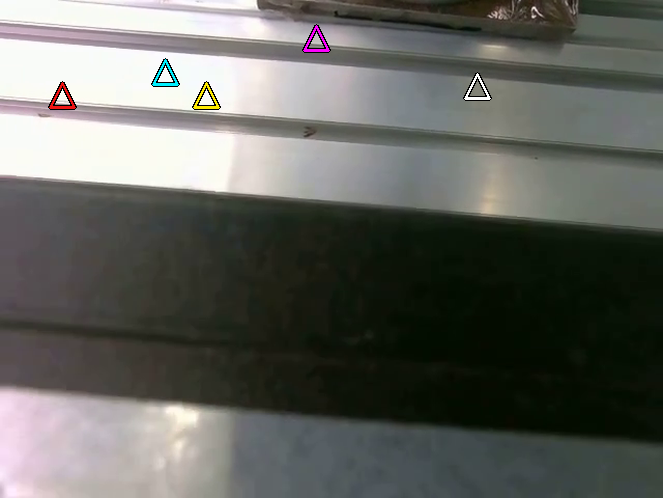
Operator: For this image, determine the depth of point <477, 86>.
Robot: About 206 millimeters from the camera.
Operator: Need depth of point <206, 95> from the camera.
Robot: It's roughly 205 millimeters from the lens.
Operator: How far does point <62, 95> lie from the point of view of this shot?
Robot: It's about 204 millimeters away.
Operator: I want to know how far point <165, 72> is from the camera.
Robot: I'd say 205 millimeters.
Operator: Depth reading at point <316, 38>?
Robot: I'd say 207 millimeters.
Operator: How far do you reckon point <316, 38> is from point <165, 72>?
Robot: 78 millimeters
